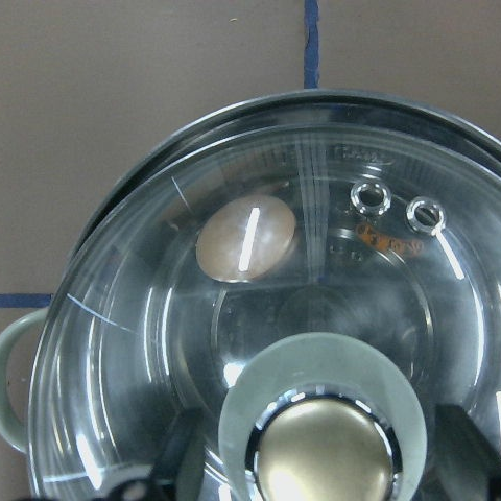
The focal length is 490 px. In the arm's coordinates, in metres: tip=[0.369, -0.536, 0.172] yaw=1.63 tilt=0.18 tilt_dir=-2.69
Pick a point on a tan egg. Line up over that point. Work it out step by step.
Tan egg: at (244, 239)
Going straight down, the gripper lands at: (316, 425)
Error right in the picture ≈ -0.038 m
Error up in the picture ≈ 0.070 m
Picture right, in the arm's axes = (cos(yaw), sin(yaw)) = (cos(1.63), sin(1.63)) = (-0.059, 0.998)
Picture up, in the arm's axes = (-sin(yaw), cos(yaw)) = (-0.998, -0.059)
Move = error right × picture right + error up × picture up = -0.038 × (-0.059, 0.998) + 0.070 × (-0.998, -0.059) = (-0.068, -0.042) m
Goal = tip + move = (0.369, -0.536) + (-0.068, -0.042) = (0.301, -0.578) m
Distance to move = √((-0.068)² + (-0.042)²) = 0.080 m
Lined up to begin with (within 0.02 m)? 0.080 ≥ 0.02, so no
